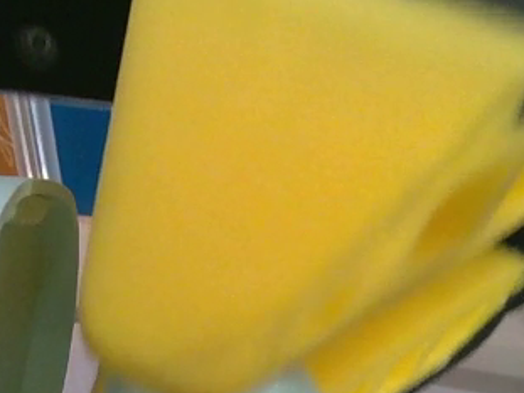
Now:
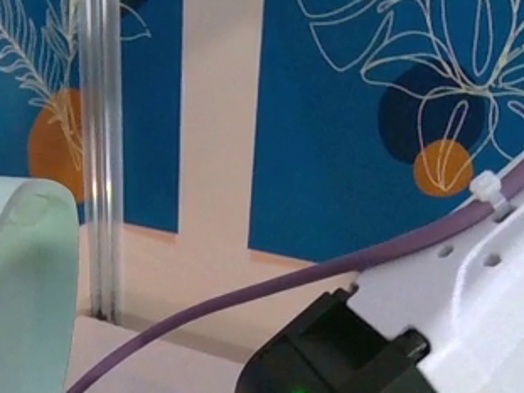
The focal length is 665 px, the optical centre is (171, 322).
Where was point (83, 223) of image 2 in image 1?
hidden
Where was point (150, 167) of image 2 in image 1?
[86, 152]
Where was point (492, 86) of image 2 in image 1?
hidden
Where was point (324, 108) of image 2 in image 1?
hidden
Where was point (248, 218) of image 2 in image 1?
hidden
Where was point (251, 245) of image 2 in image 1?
hidden
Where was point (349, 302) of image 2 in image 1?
moved
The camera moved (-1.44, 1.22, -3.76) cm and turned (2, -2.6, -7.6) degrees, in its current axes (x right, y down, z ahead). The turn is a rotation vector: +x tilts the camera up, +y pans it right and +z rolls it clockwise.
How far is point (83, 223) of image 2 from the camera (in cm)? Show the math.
Match in image 1: hidden, so can't triangulate
Depth ≈ 97.8 cm
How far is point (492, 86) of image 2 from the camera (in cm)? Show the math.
Match in image 1: hidden, so can't triangulate
Depth ≈ 65.3 cm
